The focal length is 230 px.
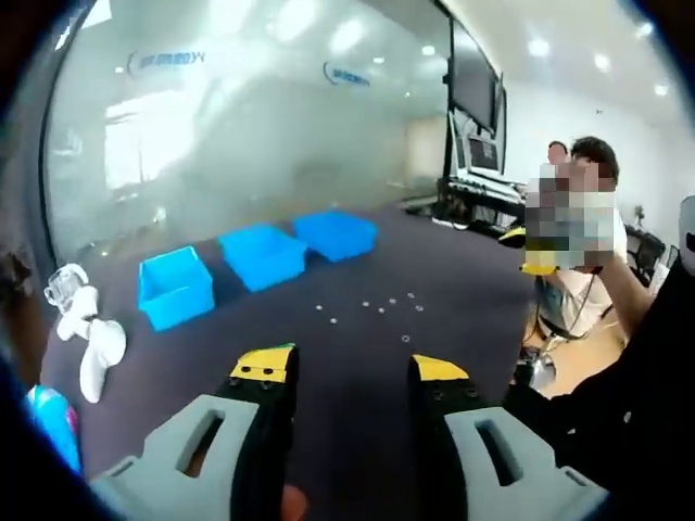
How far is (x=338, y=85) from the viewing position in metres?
0.681

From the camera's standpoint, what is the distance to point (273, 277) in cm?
35.7

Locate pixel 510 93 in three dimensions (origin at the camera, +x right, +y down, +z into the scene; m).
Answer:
(2.407, -2.394, 2.287)

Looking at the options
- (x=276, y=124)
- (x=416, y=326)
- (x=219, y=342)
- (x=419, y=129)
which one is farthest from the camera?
(x=419, y=129)

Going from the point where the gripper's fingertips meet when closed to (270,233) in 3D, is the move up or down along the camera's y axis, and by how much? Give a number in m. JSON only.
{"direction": "up", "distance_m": 0.085}

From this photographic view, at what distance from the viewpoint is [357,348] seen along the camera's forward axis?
24.6 centimetres

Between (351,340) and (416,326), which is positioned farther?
(416,326)

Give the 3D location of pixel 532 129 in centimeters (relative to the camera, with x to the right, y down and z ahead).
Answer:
(266.6, -179.6, 229.8)

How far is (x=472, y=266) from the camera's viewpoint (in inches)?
17.37

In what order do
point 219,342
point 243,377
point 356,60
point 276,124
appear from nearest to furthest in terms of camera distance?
point 243,377 → point 219,342 → point 276,124 → point 356,60

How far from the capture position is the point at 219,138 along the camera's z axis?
0.492m

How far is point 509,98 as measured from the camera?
2353mm

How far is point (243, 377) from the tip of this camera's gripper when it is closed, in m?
0.066

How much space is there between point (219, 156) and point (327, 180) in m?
0.398

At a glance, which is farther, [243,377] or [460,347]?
[460,347]

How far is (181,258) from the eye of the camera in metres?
0.343

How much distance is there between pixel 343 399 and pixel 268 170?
640 millimetres

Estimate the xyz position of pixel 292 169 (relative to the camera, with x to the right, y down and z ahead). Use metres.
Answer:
(-0.197, -0.258, 0.693)

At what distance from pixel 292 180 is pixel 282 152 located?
0.101 m

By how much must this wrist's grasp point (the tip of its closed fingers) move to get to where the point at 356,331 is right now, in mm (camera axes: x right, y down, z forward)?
(6, 50, 149)

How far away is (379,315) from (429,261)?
8.30 inches

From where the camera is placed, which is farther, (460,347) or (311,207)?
(311,207)

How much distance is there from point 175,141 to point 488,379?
762mm

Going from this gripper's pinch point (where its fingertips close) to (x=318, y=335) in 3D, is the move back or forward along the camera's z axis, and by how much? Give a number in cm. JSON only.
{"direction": "forward", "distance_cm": 13.8}

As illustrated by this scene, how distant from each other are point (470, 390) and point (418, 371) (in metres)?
0.024

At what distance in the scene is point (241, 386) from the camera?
2.63 inches

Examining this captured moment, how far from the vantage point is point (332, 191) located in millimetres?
842
